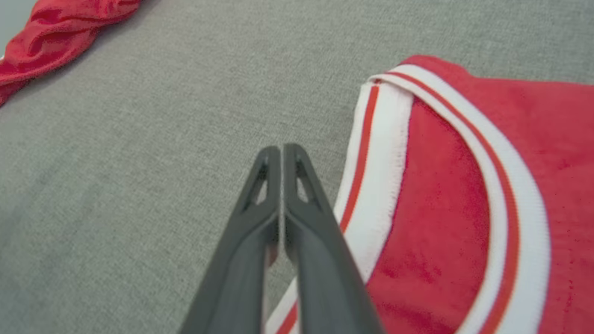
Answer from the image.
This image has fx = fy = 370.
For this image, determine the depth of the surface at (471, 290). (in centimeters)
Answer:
12.1 cm or so.
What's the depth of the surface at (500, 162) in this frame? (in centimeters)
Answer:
13.1 cm from the camera.
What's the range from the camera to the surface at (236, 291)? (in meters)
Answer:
I'd say 0.066 m.
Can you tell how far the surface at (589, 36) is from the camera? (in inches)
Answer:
Maybe 7.4 in.
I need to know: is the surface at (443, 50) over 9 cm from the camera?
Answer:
Yep
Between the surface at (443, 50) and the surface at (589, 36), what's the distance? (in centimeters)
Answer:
Estimated: 6.9 cm.
